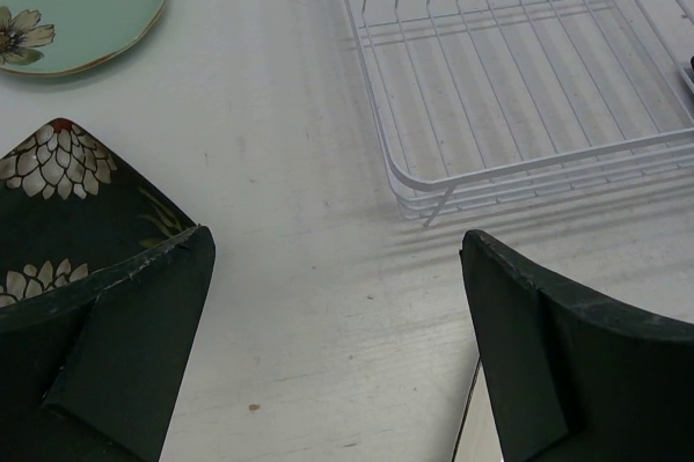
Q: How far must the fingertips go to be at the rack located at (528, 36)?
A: Around 0.378 m
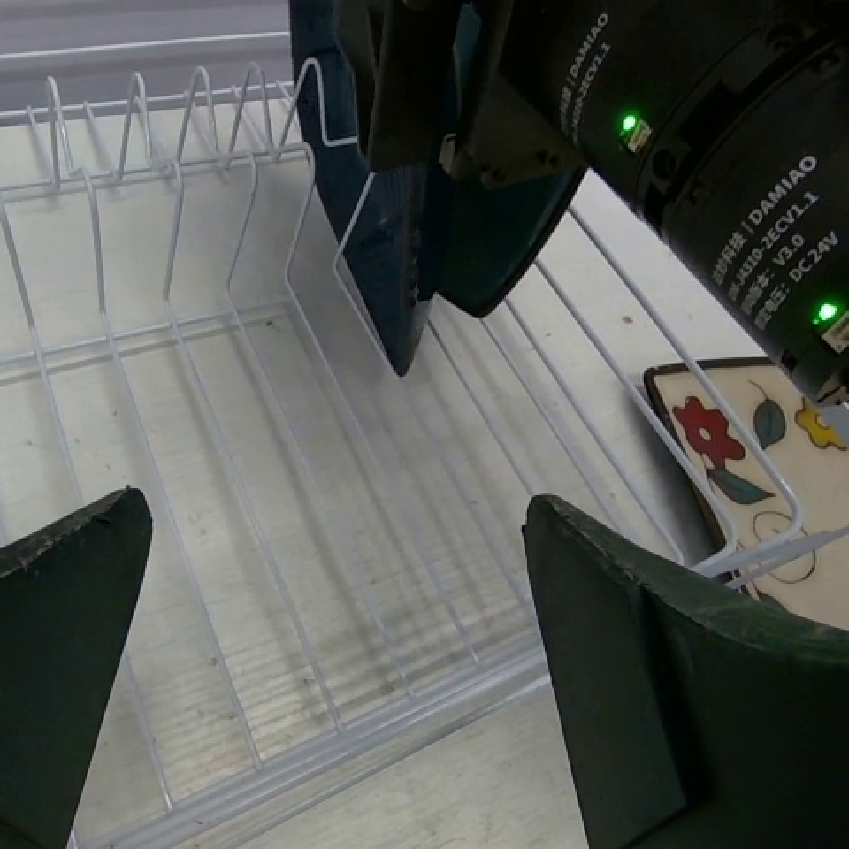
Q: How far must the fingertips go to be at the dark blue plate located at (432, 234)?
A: Around 0.148 m
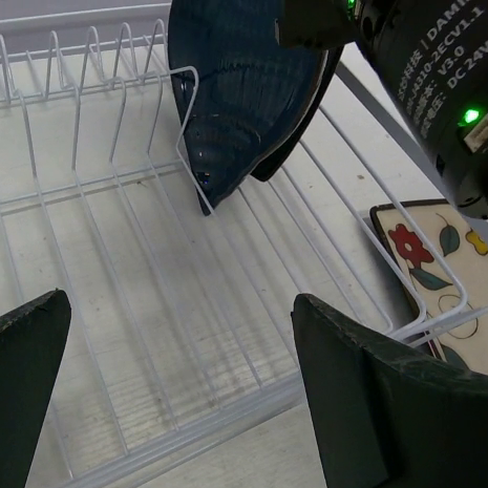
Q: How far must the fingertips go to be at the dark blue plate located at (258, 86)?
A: Around 0.149 m
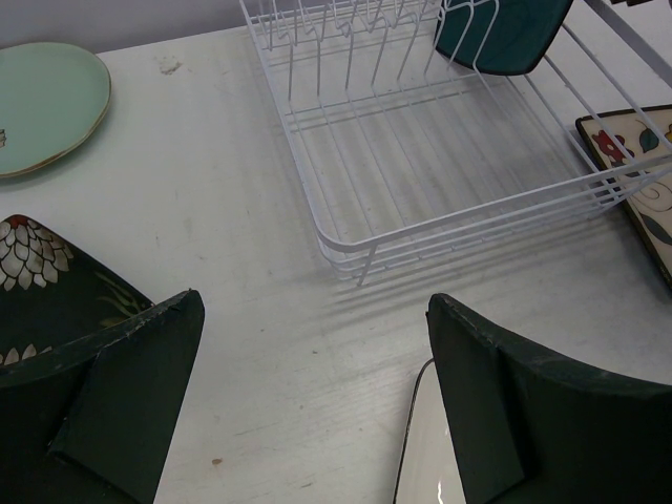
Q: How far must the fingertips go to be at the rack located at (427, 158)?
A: Around 0.319 m
